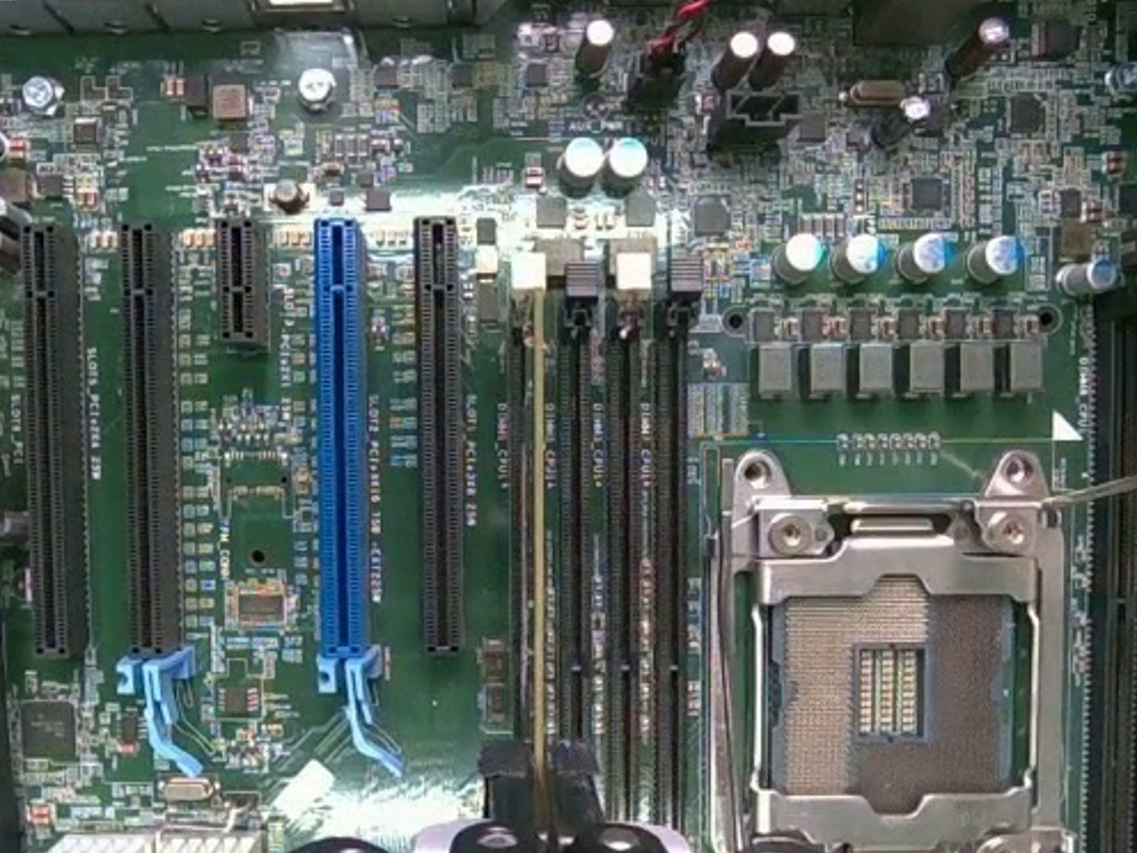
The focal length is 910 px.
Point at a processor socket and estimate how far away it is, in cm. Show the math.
Pixel: (888, 695)
Opposite edges: (750, 686), (1064, 686)
Size in the image = 1064 − 750 = 314 px
Real size ≈ 6.8 cm
Depth = focal length × real size ÷ size in the image = 910 × 6.8 ÷ 314 = 19.7 cm
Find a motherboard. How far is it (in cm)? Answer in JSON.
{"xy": [269, 166], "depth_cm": 19.2}
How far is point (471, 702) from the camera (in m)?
0.196
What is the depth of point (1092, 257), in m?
0.191
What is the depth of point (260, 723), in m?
0.197
